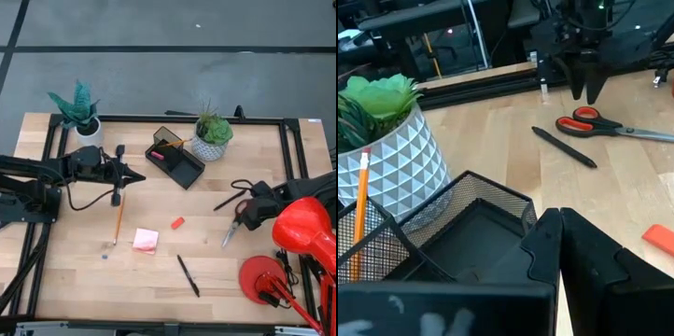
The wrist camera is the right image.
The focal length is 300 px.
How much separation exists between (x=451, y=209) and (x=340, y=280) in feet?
0.517

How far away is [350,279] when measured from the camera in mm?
239

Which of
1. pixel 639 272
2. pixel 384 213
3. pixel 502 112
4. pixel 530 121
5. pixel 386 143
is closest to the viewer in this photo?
pixel 639 272

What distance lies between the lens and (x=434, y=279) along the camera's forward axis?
28.4 cm

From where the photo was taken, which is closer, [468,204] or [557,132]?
[468,204]

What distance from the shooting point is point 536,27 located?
417 mm

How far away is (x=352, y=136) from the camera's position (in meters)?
0.294

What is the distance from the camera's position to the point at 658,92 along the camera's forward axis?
0.497 metres

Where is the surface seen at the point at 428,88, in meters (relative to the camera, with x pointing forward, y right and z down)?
(0.706, -0.178, -0.181)

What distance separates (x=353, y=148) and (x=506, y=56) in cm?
69.3

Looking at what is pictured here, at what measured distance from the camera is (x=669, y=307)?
1.37 inches

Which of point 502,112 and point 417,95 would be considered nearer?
point 417,95

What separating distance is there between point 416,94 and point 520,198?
16.9cm

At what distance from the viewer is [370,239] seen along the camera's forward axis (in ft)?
0.784

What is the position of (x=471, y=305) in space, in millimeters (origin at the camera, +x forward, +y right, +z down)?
(36, -4, 16)

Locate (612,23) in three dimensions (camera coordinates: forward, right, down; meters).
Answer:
(0.406, 0.146, -0.198)

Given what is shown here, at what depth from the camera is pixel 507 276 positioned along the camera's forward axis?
0.198 ft

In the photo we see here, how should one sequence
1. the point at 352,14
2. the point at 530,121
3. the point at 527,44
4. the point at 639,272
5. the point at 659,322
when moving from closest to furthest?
1. the point at 659,322
2. the point at 639,272
3. the point at 530,121
4. the point at 527,44
5. the point at 352,14

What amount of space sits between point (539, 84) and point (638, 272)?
581 millimetres

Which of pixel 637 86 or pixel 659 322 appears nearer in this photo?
pixel 659 322

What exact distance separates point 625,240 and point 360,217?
24.6 centimetres

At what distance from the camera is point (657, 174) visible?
1.151 feet

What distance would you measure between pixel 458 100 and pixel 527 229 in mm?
421
